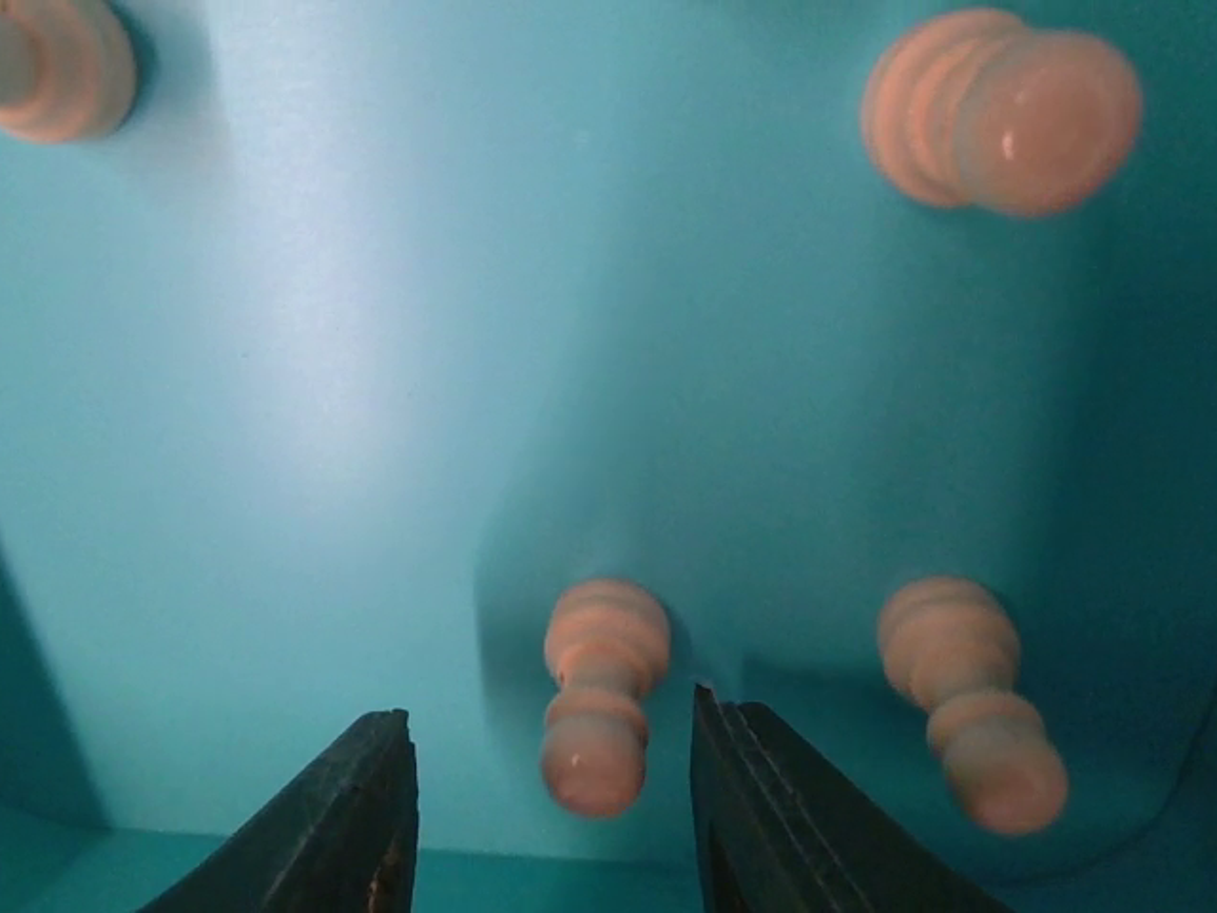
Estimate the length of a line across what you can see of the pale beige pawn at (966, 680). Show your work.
Actual size: about 2.9 cm
Edge pixels: (912, 585), (1048, 824)
Size in the image = sqrt((1048 - 912)^2 + (824 - 585)^2) = 275 px
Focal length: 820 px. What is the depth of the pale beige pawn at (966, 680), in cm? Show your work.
Depth = focal length * actual size / size in the image = 820 * 2.9 / 275 = 8.6 cm
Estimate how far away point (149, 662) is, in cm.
12.0
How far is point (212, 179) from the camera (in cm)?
8.8
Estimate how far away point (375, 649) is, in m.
0.114
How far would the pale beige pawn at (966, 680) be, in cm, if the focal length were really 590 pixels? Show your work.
Depth = focal length * actual size / size in the image = 590 * 2.9 / 275 = 6.2 cm
